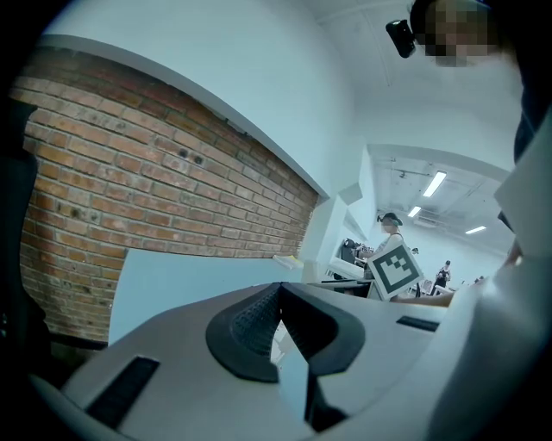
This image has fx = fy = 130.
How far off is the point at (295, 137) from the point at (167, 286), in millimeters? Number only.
908
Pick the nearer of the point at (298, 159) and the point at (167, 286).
point at (167, 286)
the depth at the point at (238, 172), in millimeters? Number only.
653
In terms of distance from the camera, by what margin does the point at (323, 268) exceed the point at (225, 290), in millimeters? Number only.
918
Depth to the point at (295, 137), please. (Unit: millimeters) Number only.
686
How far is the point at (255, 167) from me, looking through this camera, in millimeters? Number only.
718
